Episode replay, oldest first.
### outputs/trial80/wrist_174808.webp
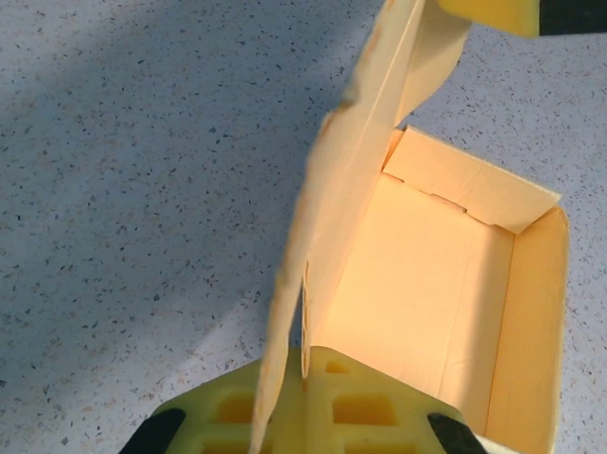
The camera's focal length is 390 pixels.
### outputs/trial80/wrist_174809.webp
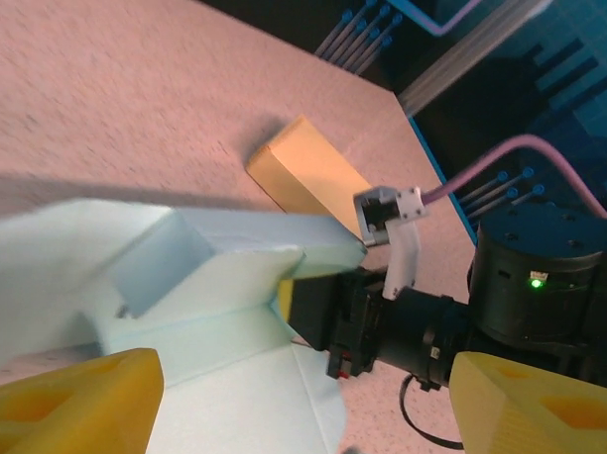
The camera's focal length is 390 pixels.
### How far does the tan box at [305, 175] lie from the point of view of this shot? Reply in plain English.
Approximately 40.7 centimetres.

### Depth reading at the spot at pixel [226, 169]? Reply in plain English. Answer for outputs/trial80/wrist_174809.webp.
Maybe 39.7 centimetres.

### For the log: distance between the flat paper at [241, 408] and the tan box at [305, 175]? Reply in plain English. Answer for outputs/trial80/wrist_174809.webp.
23.2 centimetres or so.

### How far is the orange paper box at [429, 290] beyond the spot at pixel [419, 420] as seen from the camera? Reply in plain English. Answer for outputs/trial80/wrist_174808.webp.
It's 16.8 centimetres deeper.

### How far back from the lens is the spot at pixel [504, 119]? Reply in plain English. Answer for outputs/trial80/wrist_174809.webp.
73.1 centimetres, roughly.

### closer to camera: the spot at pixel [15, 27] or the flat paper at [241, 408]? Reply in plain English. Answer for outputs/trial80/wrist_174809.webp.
The flat paper at [241, 408] is nearer.

